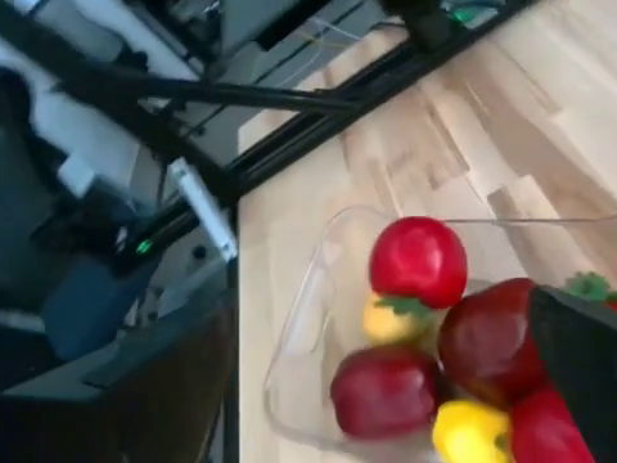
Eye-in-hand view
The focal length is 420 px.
less depth (pixel (x=489, y=142) vs pixel (x=409, y=413)) ... Pixel (x=409, y=413)
pixel (x=588, y=129) z-depth ... 34.8 cm
further back: pixel (x=117, y=382) or pixel (x=342, y=263) ... Pixel (x=342, y=263)
farther target (pixel (x=98, y=46), pixel (x=192, y=170)) ... Pixel (x=98, y=46)
point-to-point distance pixel (x=342, y=263)–pixel (x=98, y=46) ... 299.8 cm
